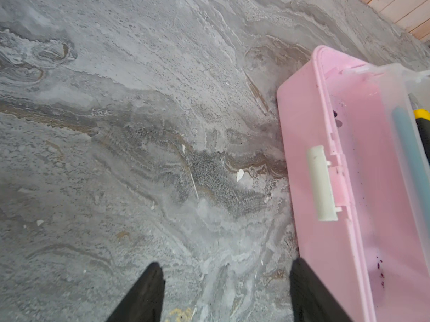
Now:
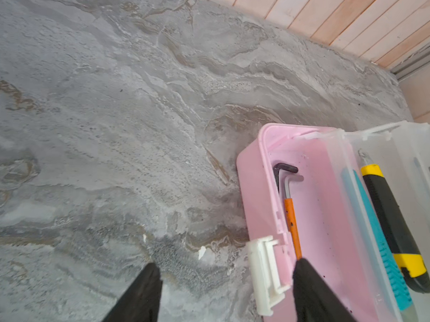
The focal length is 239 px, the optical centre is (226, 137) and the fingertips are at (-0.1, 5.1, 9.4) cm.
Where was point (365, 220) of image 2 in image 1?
[417, 160]
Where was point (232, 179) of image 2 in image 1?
[271, 111]
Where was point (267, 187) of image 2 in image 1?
[321, 109]
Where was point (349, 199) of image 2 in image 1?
[400, 139]
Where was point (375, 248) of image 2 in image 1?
[429, 186]
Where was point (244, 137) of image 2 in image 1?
[284, 72]
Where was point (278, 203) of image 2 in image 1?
[332, 125]
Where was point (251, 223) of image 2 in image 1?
[290, 156]
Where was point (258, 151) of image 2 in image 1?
[311, 71]
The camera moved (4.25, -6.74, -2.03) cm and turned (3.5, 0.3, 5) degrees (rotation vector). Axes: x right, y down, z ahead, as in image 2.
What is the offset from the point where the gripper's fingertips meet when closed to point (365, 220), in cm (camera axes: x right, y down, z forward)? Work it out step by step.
In image 1: (417, 160)
Lens distortion: small
With the camera's turn undone = (417, 160) rotated by (-3.5, -0.3, -5) degrees = (418, 158)
Shift in y = 158 - 220 = -62 px
Pixels from centre = 158 - 137 = 21 px
Depth = (focal length * move down - pixels from centre * move ahead) / shift = (239 * (-6.74) - 21 * (-2.03)) / (-62) = (-1610.86 - (-42.63)) / (-62) = -1568.23 / (-62) = 25.3 cm
Right of the camera ≈ 14.7 cm
Down from the camera ≈ 8.2 cm
Offset = (right, down, depth) - fingertips = (14.7, 8.2, 25.3) - (-0.1, 5.1, 9.4) = (14.8, 3.1, 15.9) cm
Would closing now pinch that exact spot? no
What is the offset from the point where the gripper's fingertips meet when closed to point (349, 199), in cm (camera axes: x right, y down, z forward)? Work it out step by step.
In image 1: (400, 139)
Lens distortion: small
With the camera's turn undone = (400, 139) rotated by (-3.5, -0.3, -5) degrees = (398, 138)
Shift in y = 138 - 199 = -61 px
Pixels from centre = 138 - 137 = 1 px
Depth = (focal length * move down - pixels from centre * move ahead) / shift = (239 * (-6.74) - 1 * (-2.03)) / (-61) = (-1610.86 - (-2.03)) / (-61) = -1608.83 / (-61) = 26.4 cm
Right of the camera ≈ 13.6 cm
Down from the camera ≈ 6.4 cm
Offset = (right, down, depth) - fingertips = (13.6, 6.4, 26.4) - (-0.1, 5.1, 9.4) = (13.7, 1.3, 17.0) cm
Would closing now pinch that exact spot? no
